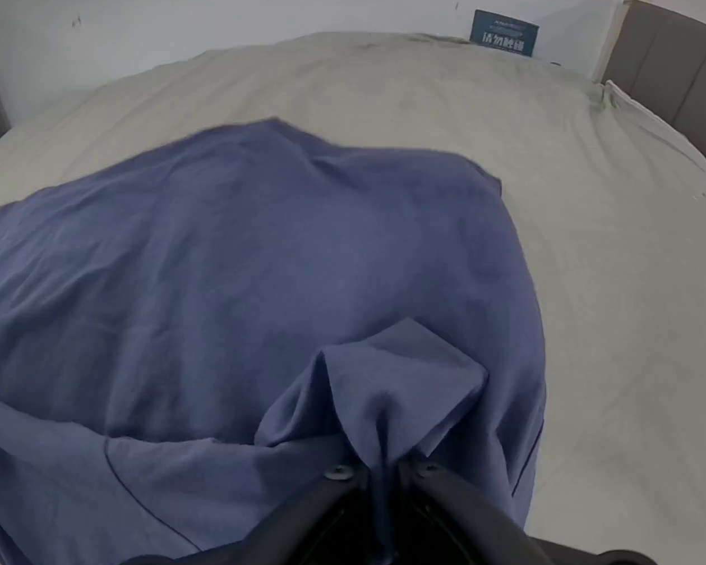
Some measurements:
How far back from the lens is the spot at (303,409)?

I'd say 11.6 cm.

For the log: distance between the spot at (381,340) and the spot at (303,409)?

About 4.3 cm apart.

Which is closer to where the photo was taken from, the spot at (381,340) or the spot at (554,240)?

It looks like the spot at (381,340) is nearer.

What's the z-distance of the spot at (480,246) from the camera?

The camera is 15.3 cm from the spot at (480,246).

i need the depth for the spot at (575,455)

Approximately 11.0 cm.

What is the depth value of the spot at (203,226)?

Roughly 18.3 cm.

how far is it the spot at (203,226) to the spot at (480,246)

Roughly 16.0 cm in a straight line.

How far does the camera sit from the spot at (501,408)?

I'd estimate 11.1 cm.

